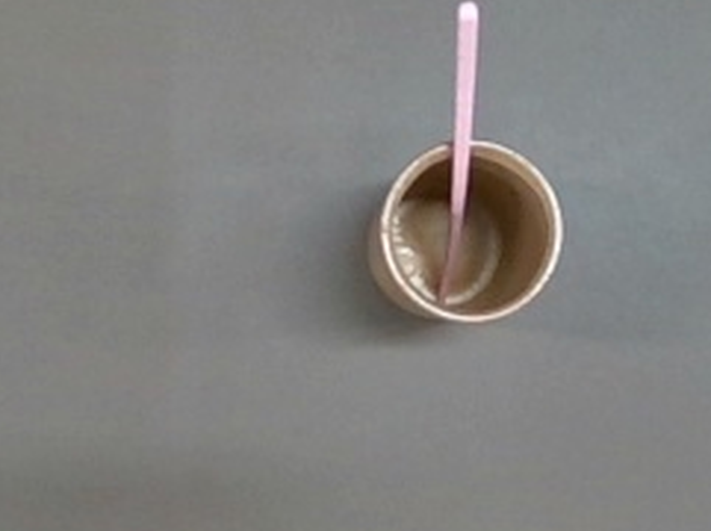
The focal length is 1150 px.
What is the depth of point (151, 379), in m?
0.643
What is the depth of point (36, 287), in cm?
63.8
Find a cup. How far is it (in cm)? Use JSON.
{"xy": [514, 213], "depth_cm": 57.6}
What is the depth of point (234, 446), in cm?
64.8
